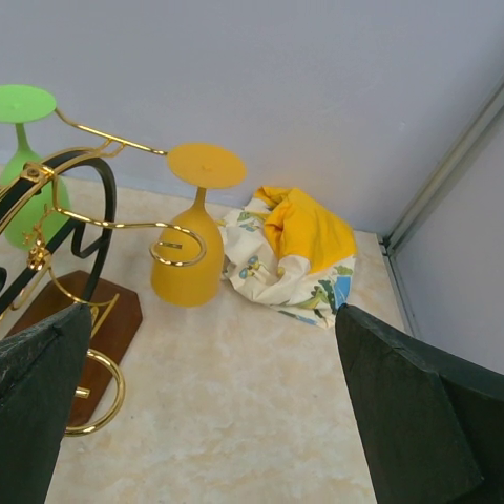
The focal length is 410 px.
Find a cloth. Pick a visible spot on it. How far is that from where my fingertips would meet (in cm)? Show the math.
Where the fingertips would meet: pixel (213, 311), depth ≈ 14.9 cm
Cloth: pixel (290, 251), depth ≈ 58.8 cm
Ahead = object depth - fingertip depth = 58.8 - 14.9 = 43.9 cm
Right of the fingertips ≈ 9.9 cm
Down from the fingertips ≈ -2.6 cm
Distance = √(ahead² + right² + down²) = √(43.9² + 9.9² + (-2.6)²) = 45.1 cm
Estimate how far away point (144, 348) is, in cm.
53.5
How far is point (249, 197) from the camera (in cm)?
77.4
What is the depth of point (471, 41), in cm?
56.2
